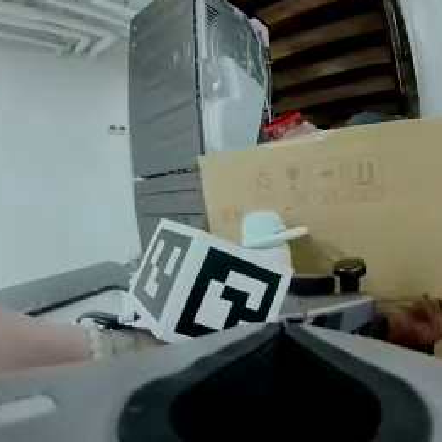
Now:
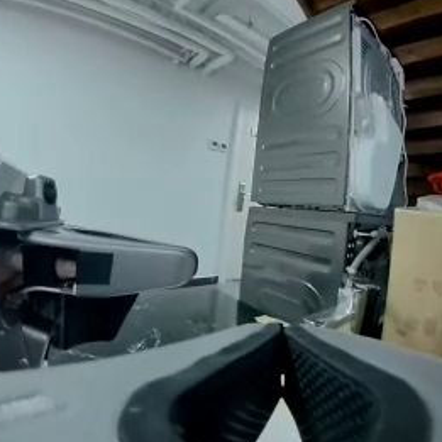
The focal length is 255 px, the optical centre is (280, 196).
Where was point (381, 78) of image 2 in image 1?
[235, 40]
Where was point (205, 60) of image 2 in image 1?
[88, 44]
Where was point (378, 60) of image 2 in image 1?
[230, 23]
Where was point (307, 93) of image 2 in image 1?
[163, 67]
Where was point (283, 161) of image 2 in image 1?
[153, 133]
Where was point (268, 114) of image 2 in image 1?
[136, 90]
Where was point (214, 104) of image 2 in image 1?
[106, 88]
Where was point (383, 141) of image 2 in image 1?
[236, 99]
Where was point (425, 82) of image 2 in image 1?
[302, 36]
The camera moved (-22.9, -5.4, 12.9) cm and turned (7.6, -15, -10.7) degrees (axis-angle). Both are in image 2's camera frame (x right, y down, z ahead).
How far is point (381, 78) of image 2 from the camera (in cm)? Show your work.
In image 1: (235, 40)
Lens distortion: too large to triangulate
Depth by eye: about 100.1 cm
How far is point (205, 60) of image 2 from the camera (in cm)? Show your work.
In image 1: (88, 44)
Lens distortion: too large to triangulate
Depth by eye: about 230.5 cm
